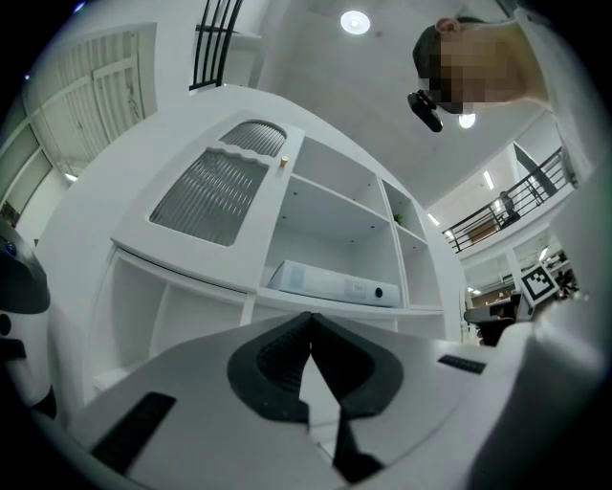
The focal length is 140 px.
Say whether the spot at <419, 256> is located less than 17 in from the camera that shot this. Answer yes or no. Answer: no
Checking: how far is the spot at <227, 218> from the spot at <326, 285>, in inches? Digits only. Answer: 9.0
Estimate the camera's range to the spot at <367, 156>. Answer in inches. Digits only. Answer: 58.5
please estimate depth for the spot at <396, 224>
Answer in inches. Digits only. Answer: 19.8
Estimate the camera's range to the spot at <190, 212>. Answer in inches. Digits only. Answer: 8.9
